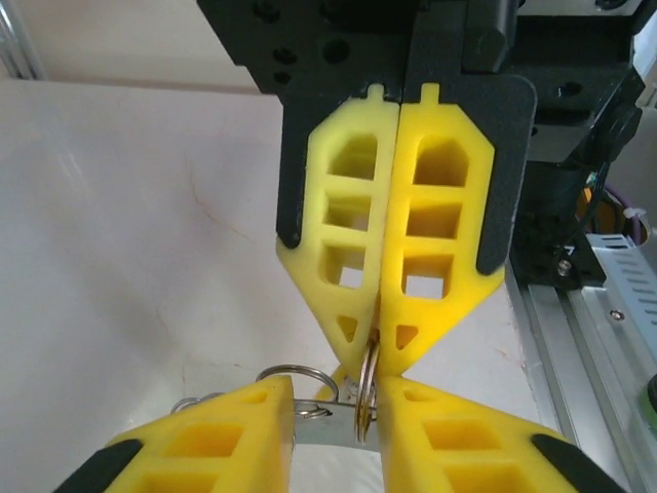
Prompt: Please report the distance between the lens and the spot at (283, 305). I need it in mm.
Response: 306 mm

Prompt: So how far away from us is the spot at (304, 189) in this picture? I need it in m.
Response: 0.089 m

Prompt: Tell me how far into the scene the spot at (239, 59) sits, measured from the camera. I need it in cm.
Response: 10.9 cm

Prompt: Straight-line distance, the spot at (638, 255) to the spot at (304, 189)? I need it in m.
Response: 0.387 m

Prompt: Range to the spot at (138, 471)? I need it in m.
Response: 0.057 m

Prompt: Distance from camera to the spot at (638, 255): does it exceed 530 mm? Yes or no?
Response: No

